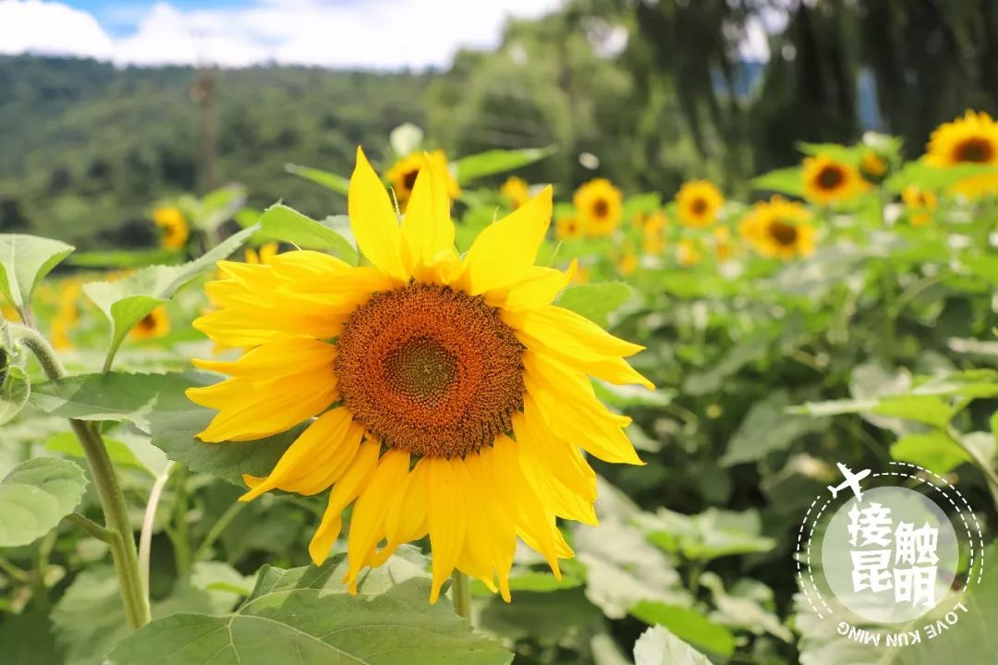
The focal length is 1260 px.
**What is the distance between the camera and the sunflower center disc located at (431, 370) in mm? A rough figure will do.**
about 601mm

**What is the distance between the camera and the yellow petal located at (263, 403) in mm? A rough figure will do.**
about 579mm

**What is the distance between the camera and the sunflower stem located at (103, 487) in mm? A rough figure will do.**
about 616mm

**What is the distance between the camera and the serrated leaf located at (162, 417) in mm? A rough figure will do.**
about 592mm

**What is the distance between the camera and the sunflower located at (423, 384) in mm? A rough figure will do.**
about 603mm

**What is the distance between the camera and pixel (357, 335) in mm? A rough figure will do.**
about 596mm

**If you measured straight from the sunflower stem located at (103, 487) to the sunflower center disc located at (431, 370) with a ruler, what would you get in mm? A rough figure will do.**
about 172mm

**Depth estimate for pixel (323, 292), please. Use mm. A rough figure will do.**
about 569mm

